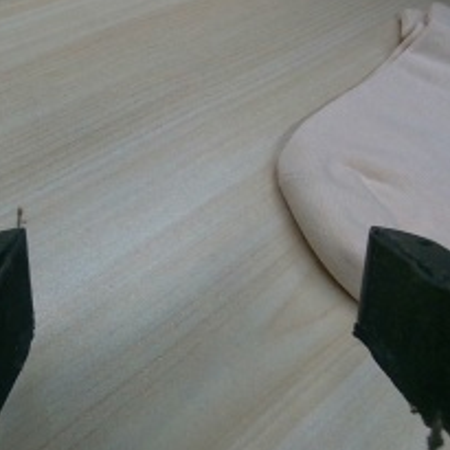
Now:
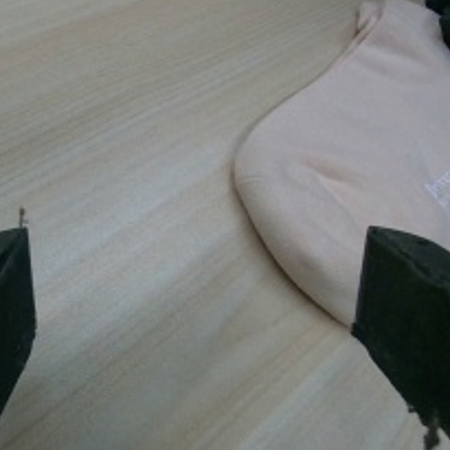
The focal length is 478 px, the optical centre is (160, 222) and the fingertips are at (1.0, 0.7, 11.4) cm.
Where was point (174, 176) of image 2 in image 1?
[222, 172]
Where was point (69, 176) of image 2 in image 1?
[122, 171]
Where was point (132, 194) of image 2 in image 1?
[183, 188]
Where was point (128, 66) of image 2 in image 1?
[176, 66]
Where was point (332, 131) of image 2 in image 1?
[376, 133]
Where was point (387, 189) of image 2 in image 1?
[430, 193]
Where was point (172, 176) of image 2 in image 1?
[220, 172]
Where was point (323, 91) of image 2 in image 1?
[368, 94]
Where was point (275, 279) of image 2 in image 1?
[319, 275]
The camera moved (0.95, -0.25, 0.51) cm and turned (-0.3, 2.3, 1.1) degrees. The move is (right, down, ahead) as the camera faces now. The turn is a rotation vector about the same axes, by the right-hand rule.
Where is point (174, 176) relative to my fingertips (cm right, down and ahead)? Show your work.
Same point in image 1: (222, 172)
Lens distortion: small
With the camera's turn undone = (222, 172) rotated by (0.3, -2.3, -1.1) degrees = (202, 169)
Disparity in x = 202 - 174 = 28 px
Pixels from centre = 202 - 160 = 42 px
Depth = (focal length · move right - pixels from centre · move ahead) / disparity = (478 · 0.95 - 42 · 0.51) / 28 = (454.1 - 21.42) / 28 = 432.68 / 28 = 15.5 cm
Right of the camera = (x - centre x) · depth / focal length = (174 - 160) · 15.5 / 478 = 0.5 cm
Down from the camera = (y - centre y) · depth / focal length = (176 - 222) · 15.5 / 478 = -1.5 cm
From the fingertips = (right, down, depth) - fingertips = (0.5, -1.5, 15.5) - (1.0, 0.7, 11.4) = (-0.5, -2.2, 4.1) cm
Would closing now pinch that exact spot? no
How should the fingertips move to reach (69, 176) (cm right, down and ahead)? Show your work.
Same point in image 1: (122, 171)
Lens distortion: small
With the camera's turn undone = (122, 171) rotated by (0.3, -2.3, -1.1) degrees = (102, 169)
Disparity in x = 102 - 69 = 33 px
Pixels from centre = 102 - 160 = -58 px
Depth = (focal length · move right - pixels from centre · move ahead) / disparity = (478 · 0.95 - (-58) · 0.51) / 33 = (454.1 - (-29.58)) / 33 = 483.68 / 33 = 14.7 cm
Right of the camera = (x - centre x) · depth / focal length = (69 - 160) · 14.7 / 478 = -2.8 cm
Down from the camera = (y - centre y) · depth / focal length = (176 - 222) · 14.7 / 478 = -1.4 cm
From the fingertips = (right, down, depth) - fingertips = (-2.8, -1.4, 14.7) - (1.0, 0.7, 11.4) = (-3.8, -2.1, 3.3) cm
Would closing now pinch that exact spot? no
